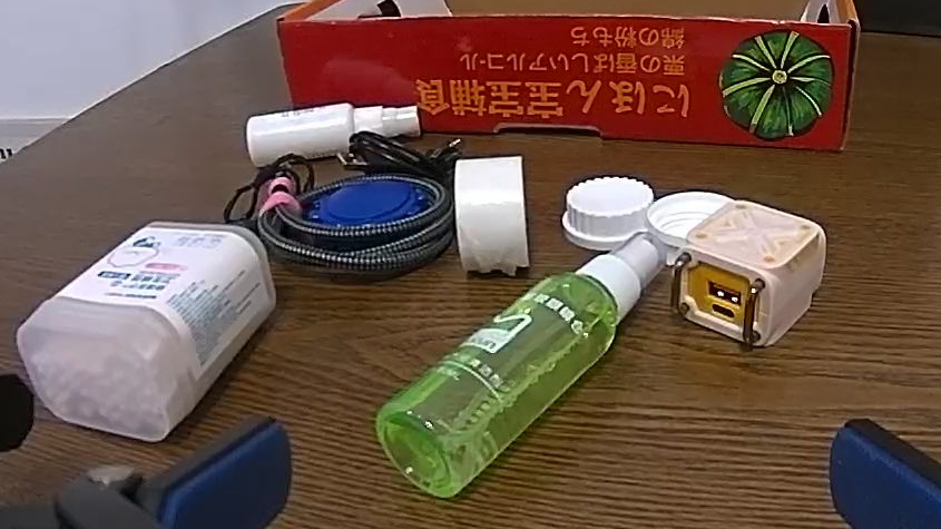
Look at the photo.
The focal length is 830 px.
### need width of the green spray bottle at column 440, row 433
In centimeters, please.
About 3.1 cm.

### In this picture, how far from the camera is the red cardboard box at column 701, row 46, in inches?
About 16.3 in.

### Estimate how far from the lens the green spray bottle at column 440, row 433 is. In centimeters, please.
About 21.6 cm.

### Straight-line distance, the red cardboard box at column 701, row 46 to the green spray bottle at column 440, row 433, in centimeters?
About 26.8 cm.

